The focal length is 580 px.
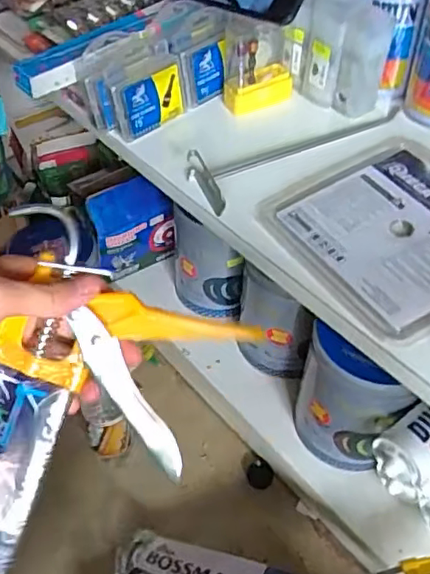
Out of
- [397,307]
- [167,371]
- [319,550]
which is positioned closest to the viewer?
[397,307]

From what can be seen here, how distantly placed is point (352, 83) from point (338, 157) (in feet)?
0.235

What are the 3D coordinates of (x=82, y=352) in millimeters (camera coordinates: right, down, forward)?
(-78, 38, 336)

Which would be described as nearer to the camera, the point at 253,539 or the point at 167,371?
the point at 253,539

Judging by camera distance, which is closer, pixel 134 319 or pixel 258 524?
pixel 134 319

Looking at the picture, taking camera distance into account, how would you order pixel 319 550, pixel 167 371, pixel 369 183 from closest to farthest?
pixel 369 183 < pixel 319 550 < pixel 167 371

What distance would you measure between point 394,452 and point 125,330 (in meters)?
0.301

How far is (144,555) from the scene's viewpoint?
606mm

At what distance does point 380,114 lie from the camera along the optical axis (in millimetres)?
558

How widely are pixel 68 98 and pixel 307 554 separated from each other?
0.549 metres

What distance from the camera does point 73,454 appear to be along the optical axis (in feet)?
2.334

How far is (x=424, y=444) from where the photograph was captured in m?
0.530

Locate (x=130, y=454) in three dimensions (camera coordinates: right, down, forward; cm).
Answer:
(-10.3, 20.2, 70.3)

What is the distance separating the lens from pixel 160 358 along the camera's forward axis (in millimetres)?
801

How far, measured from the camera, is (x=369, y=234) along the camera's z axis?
1.476 ft

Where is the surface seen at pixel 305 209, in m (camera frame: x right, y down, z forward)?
(0.070, -0.062, 0.468)

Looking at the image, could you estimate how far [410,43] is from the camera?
51.9 centimetres

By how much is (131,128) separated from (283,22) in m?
0.163

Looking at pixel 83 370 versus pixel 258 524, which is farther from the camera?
pixel 258 524

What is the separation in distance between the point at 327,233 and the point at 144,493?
0.412 metres

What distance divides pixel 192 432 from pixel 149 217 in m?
0.279

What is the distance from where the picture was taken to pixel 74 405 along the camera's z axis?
13.76 inches

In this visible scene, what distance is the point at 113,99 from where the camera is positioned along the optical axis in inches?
20.11
